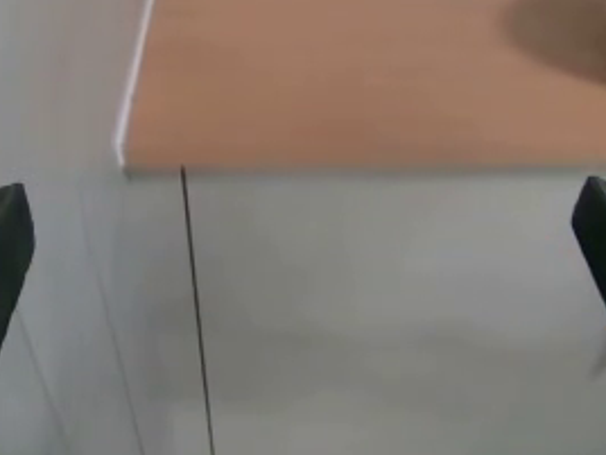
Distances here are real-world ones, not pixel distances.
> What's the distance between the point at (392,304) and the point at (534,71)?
17.9 cm.
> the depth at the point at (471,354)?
53.0 cm.
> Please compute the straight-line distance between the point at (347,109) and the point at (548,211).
13.2 cm.
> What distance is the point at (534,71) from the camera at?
49.5 cm.
